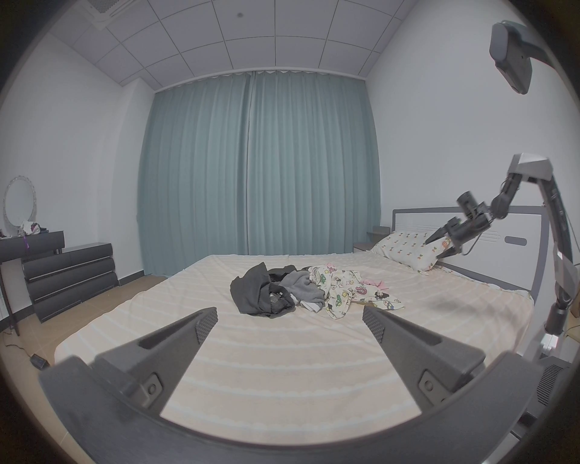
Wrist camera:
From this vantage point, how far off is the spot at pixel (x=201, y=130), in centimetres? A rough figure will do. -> 163 cm.
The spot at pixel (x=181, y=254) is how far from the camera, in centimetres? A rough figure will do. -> 175 cm.
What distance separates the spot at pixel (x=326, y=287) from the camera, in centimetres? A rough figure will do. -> 63 cm.
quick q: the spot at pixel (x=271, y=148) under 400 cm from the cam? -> Yep.
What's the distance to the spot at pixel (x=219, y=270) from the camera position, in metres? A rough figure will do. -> 1.01 m.
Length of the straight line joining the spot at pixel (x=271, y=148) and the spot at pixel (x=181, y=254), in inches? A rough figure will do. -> 68 in.
